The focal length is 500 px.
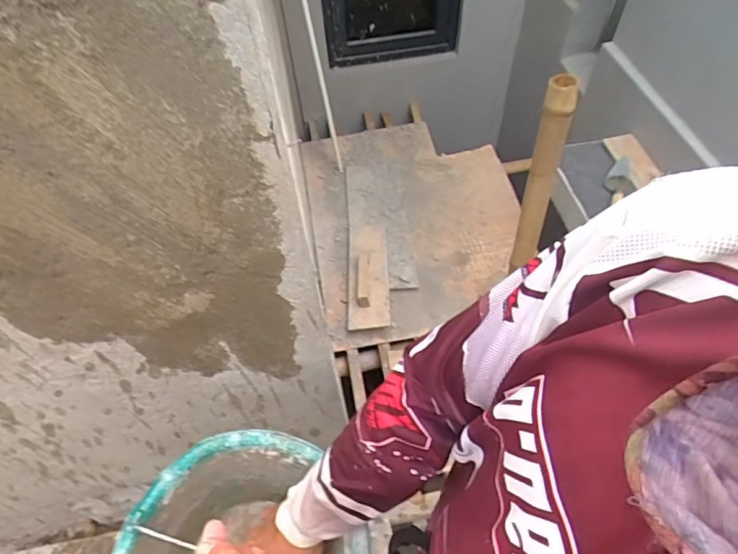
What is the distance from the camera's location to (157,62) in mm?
395

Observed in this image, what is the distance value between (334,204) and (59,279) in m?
1.553

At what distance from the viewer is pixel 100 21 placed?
36.2 centimetres

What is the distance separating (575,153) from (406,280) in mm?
706

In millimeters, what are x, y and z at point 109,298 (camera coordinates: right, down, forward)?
(-320, 26, 612)

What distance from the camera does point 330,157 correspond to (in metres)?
2.236

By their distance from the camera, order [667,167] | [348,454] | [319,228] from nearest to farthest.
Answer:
[348,454], [667,167], [319,228]

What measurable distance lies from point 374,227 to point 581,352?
68.17 inches

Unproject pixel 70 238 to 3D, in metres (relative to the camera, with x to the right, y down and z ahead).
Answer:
(-0.317, -0.040, 0.526)

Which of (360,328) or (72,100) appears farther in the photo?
(360,328)

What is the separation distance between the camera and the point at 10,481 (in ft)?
3.291

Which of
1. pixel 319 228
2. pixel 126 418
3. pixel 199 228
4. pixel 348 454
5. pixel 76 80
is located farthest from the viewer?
pixel 319 228

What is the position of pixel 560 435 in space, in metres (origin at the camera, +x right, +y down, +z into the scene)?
(0.099, 0.082, 0.256)

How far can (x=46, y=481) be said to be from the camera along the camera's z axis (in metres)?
1.038

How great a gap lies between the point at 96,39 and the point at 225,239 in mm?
247

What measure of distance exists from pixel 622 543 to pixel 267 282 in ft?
1.693

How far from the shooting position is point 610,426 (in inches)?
9.25

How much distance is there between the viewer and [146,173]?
47.6 centimetres

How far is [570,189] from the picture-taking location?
147.1cm

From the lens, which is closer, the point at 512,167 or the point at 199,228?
the point at 199,228

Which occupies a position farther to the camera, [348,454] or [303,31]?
[303,31]

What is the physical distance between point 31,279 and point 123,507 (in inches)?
40.65

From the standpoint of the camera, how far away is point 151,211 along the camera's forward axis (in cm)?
51.6
